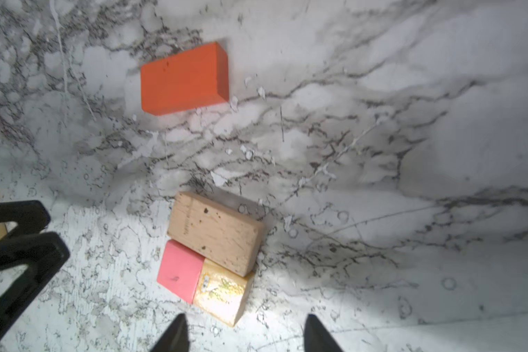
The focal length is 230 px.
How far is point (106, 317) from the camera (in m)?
0.196
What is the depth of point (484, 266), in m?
0.103
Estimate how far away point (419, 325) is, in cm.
11.3
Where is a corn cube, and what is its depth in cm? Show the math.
Position in the image: (222, 296)
Opposite edges: (197, 286), (246, 301)
Size in the image = sqrt((246 - 197)^2 + (301 - 286)^2) = 51 px
Physical size ≈ 3.2 cm
Depth = focal length * physical size / size in the image = 230 * 3.2 / 51 = 14.4 cm
